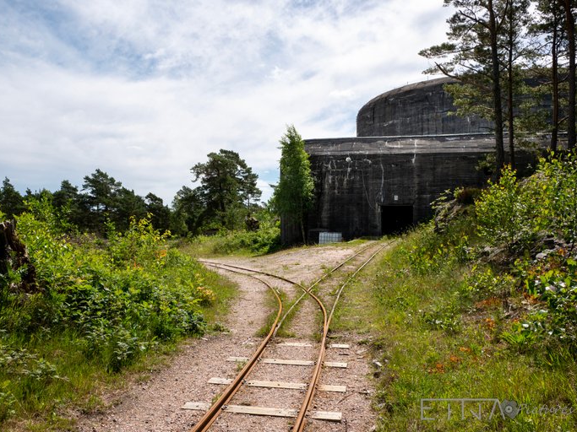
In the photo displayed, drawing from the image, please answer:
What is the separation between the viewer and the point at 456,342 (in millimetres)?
7025

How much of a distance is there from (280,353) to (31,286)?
15.9 ft

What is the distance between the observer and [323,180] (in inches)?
1161

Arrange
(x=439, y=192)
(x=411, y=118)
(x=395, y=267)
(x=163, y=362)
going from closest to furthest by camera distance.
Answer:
(x=163, y=362)
(x=395, y=267)
(x=439, y=192)
(x=411, y=118)

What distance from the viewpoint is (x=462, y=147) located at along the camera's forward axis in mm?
27383

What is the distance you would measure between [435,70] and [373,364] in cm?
1319

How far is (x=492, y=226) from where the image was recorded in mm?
10687

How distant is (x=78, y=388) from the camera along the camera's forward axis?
5.59m

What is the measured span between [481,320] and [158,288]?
6.93m

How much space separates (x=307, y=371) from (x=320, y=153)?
24556 mm

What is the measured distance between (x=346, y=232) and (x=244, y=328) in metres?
19.7

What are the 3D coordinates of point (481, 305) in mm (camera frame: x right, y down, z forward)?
(3880, 1798, 8220)

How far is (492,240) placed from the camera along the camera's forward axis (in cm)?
1004

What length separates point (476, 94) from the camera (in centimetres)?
1777

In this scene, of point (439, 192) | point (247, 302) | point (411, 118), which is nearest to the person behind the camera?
point (247, 302)

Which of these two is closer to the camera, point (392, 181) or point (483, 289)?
point (483, 289)

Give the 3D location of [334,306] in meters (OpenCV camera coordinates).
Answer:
(1.25, 2.46, 10.90)

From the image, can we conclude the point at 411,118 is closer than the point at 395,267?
No

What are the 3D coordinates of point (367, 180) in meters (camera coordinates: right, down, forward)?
(5.50, -2.46, 28.34)

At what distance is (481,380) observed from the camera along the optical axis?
5335 mm

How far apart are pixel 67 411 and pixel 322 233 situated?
80.4ft

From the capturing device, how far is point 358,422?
515 cm

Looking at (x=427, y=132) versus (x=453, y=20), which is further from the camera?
(x=427, y=132)
